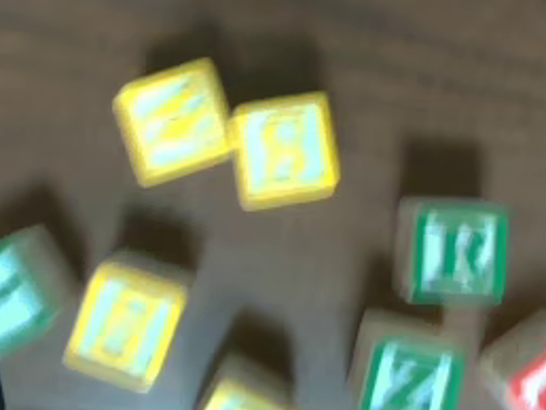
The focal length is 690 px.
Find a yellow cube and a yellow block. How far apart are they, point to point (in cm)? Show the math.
Yellow cube: pixel (170, 110), depth ≈ 21.5 cm
Yellow block: pixel (134, 299), depth ≈ 21.4 cm
Difference across the image ≈ 6.0 cm
Depth difference = 21.5 − 21.4 = 0.1 cm
Distance = √(difference across the image² + depth difference²) = √(6.0² + 0.1²) = 6.0 cm
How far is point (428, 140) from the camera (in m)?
0.25
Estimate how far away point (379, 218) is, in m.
0.25
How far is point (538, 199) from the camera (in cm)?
24.8
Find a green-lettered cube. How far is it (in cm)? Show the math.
Location: (453, 229)
Opposite edges: (452, 199), (452, 303)
Size in the image = 303 − 199 = 104 px
Real size ≈ 3.3 cm
Distance = focal length × real size / size in the image = 690 × 3.3 / 104 = 21.9 cm
